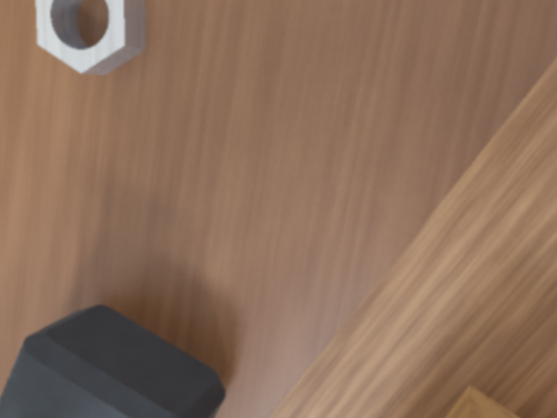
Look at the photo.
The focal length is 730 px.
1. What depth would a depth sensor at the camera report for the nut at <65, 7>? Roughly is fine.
Around 13 centimetres
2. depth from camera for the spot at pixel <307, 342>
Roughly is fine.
Around 13 centimetres
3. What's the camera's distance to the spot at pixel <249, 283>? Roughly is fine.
Around 13 centimetres
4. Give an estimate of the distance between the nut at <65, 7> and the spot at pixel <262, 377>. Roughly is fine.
Around 7 centimetres
